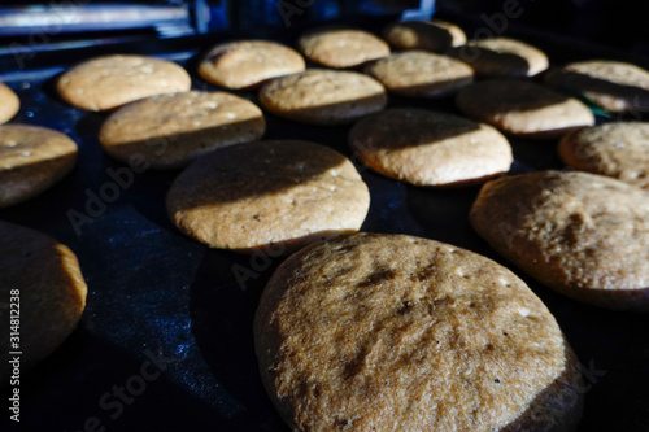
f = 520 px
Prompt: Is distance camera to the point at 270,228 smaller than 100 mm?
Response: No

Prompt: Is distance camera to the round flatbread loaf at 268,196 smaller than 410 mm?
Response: Yes

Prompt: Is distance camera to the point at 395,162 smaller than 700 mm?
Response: Yes

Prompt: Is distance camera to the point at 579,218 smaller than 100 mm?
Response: No

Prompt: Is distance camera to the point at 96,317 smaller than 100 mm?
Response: No

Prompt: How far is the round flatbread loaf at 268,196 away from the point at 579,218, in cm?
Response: 16.3

